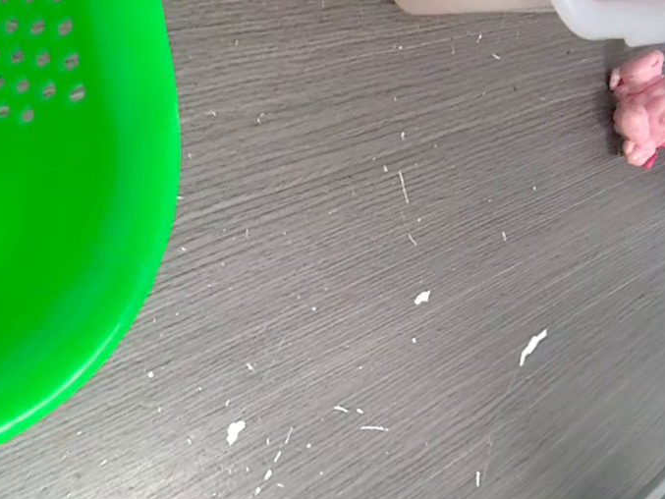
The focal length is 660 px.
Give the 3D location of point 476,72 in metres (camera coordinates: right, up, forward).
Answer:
(0.077, 0.092, 0.411)

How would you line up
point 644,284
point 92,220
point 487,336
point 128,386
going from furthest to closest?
1. point 644,284
2. point 487,336
3. point 128,386
4. point 92,220

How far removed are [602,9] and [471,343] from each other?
182 millimetres

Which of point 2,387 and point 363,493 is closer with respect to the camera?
point 2,387

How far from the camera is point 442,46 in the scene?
0.390 metres

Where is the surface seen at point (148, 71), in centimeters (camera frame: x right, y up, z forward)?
(-4.2, 3.8, 15.0)

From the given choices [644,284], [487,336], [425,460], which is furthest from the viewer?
[644,284]

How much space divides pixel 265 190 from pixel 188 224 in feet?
0.145

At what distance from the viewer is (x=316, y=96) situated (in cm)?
32.3

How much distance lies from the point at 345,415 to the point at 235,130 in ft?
0.461

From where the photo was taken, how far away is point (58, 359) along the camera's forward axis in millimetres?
133

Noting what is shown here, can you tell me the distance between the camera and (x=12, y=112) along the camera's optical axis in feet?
0.562

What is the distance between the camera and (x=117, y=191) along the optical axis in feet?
0.482

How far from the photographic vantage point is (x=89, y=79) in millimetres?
152

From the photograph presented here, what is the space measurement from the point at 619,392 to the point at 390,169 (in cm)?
28.4

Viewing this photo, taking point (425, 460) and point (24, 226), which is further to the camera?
point (425, 460)

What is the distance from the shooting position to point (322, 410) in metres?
0.318

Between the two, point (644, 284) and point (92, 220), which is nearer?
point (92, 220)

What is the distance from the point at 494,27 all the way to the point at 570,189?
0.119m

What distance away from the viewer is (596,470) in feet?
1.652

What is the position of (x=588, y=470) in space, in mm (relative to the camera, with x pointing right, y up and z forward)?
(176, -149, 495)

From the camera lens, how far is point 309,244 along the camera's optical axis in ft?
1.039

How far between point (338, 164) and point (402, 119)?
5.3 centimetres
